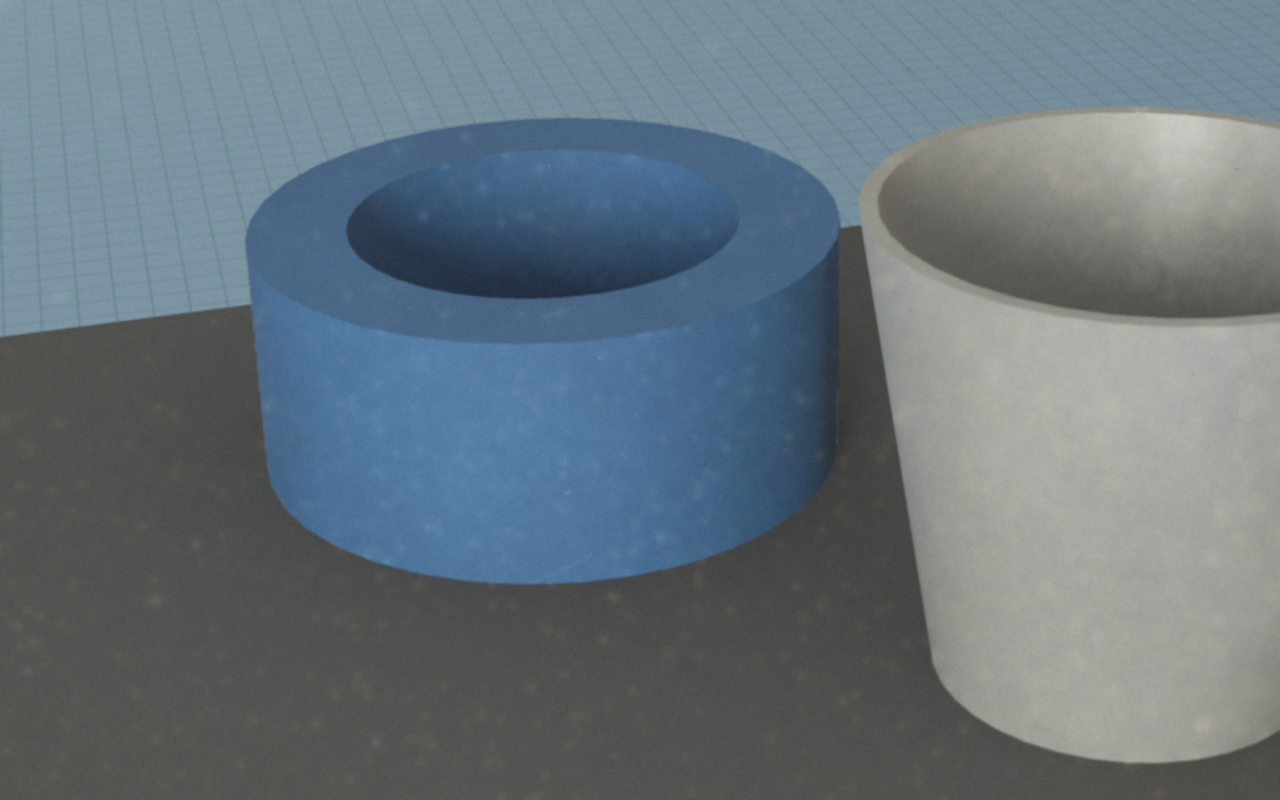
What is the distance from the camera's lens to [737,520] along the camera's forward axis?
0.473 m

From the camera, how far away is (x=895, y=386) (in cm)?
40.5

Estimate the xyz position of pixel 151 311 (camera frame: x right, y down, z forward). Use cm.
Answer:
(-41.6, -7.5, 218.1)

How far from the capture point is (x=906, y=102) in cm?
260.8

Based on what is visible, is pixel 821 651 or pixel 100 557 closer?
pixel 821 651

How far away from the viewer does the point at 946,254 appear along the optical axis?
1.426 feet

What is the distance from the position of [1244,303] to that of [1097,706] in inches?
3.21

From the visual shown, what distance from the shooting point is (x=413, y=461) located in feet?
1.505

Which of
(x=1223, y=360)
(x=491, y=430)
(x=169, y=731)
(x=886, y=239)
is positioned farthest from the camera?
(x=491, y=430)

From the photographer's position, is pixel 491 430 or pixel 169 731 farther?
pixel 491 430

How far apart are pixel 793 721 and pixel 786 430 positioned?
0.072 metres

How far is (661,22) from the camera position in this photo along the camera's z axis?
112.75 inches

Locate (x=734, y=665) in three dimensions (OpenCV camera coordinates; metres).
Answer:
(0.016, 0.045, 0.438)

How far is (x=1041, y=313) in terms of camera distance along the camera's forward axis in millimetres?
366

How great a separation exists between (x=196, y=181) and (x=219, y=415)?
1.965 m

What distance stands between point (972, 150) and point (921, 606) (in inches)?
3.22

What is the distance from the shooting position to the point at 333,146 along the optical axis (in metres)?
2.532

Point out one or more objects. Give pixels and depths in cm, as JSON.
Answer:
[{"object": "cup", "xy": [1091, 424], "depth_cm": 37.4}]
